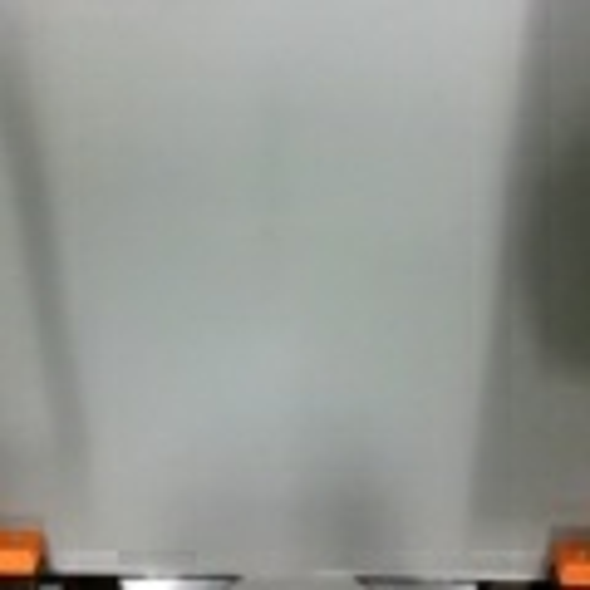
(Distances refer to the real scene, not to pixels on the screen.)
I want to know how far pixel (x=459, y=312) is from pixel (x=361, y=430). about 2.8 in
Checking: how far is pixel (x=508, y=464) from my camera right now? about 13.9 in
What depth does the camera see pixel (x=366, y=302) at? about 12.8 in
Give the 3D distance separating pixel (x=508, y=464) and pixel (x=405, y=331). about 3.3 in
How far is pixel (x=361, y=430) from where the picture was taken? about 13.7 in
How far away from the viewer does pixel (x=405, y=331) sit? about 13.0 in
